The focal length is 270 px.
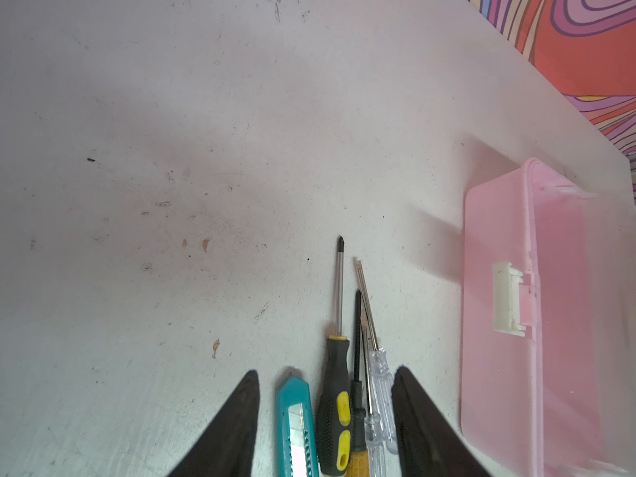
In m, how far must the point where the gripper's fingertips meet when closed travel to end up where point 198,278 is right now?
0.12

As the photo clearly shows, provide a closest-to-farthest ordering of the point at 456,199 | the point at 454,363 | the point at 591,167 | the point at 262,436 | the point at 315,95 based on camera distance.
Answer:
the point at 262,436 → the point at 315,95 → the point at 454,363 → the point at 456,199 → the point at 591,167

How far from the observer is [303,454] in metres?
0.18

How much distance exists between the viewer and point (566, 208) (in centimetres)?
29.4

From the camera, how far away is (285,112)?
0.22 m

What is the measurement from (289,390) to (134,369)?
9.4 centimetres

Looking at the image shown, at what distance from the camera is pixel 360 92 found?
0.853 ft

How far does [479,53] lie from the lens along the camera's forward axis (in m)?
0.37

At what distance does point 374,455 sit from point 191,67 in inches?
11.86

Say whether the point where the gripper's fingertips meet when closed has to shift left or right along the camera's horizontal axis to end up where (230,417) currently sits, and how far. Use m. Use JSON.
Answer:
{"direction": "left", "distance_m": 0.025}

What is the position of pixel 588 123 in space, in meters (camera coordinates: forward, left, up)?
(0.505, -0.534, 0.214)

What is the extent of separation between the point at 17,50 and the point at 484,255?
1.231 ft

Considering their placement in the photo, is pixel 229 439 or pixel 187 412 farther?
pixel 187 412

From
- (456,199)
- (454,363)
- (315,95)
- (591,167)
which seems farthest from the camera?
(591,167)

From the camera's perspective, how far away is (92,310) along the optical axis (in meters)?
0.15

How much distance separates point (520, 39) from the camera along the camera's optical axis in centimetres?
43.8

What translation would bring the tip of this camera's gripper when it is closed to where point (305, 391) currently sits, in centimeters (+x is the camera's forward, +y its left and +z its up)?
(9.3, 1.0, -5.0)

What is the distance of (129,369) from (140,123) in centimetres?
14.2

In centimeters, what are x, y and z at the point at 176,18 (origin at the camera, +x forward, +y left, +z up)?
(19.4, 10.2, 15.0)

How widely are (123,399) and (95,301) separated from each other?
0.178 ft

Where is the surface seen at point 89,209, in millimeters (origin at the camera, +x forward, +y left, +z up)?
(159, 133, 16)

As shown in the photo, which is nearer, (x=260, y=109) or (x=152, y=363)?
(x=152, y=363)

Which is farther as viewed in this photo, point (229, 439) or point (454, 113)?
point (454, 113)

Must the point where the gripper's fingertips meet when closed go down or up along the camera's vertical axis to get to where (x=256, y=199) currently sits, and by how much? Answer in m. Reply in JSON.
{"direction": "up", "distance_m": 0.077}

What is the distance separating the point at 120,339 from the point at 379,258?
0.19 m

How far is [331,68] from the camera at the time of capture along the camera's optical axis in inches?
9.78

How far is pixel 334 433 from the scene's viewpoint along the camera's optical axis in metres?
0.18
